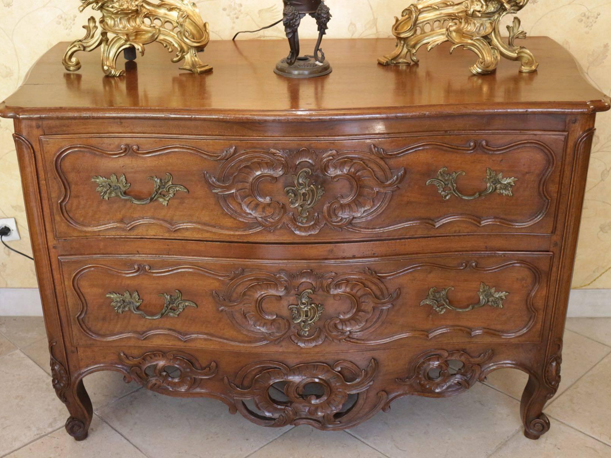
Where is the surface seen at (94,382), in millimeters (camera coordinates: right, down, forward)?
(-660, 479, 2035)

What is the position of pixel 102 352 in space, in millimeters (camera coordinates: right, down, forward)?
(-515, 315, 1659)

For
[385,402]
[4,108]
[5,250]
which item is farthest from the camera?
[5,250]

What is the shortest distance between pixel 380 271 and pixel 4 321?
1.50 meters

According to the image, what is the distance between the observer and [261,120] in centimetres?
135

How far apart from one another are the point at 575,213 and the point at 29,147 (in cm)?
123

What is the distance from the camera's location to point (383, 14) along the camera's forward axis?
1.97 meters

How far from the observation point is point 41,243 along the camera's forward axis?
152 cm

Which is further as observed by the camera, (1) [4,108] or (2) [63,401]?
(2) [63,401]

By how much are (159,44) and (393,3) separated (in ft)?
2.30

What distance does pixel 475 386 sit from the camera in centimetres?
202

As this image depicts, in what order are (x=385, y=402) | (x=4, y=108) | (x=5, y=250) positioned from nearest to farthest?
(x=4, y=108), (x=385, y=402), (x=5, y=250)

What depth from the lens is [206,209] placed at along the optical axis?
4.83 ft

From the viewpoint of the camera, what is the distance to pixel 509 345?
166 centimetres

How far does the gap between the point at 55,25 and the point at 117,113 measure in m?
0.79

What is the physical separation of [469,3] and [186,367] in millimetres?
1136

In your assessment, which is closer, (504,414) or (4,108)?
(4,108)

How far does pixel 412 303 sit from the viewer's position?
1576 millimetres

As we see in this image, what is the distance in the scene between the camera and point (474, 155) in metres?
1.44

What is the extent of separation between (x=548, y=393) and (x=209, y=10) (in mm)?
1449

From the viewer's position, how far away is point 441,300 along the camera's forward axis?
1.57 meters

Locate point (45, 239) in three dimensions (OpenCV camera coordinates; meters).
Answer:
(-0.61, 0.03, 1.52)
